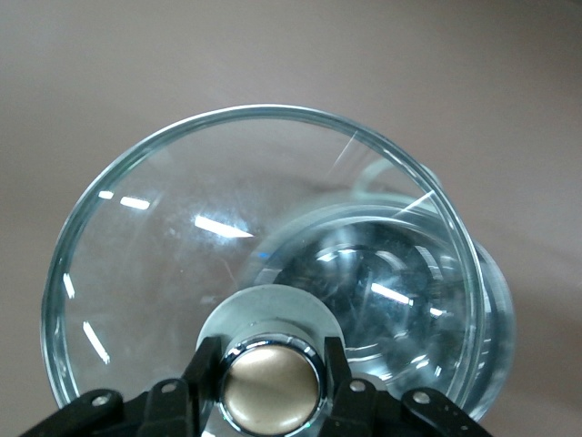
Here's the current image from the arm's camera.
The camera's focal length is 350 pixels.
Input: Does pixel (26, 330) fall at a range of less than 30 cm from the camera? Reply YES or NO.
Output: NO
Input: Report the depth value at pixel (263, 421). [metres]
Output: 0.136 m
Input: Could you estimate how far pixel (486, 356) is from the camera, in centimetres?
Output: 22.3 cm
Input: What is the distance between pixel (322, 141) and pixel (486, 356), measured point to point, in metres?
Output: 0.258 m
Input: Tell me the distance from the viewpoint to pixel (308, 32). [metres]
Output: 0.388 m
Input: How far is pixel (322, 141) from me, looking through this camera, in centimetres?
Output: 39.0 cm
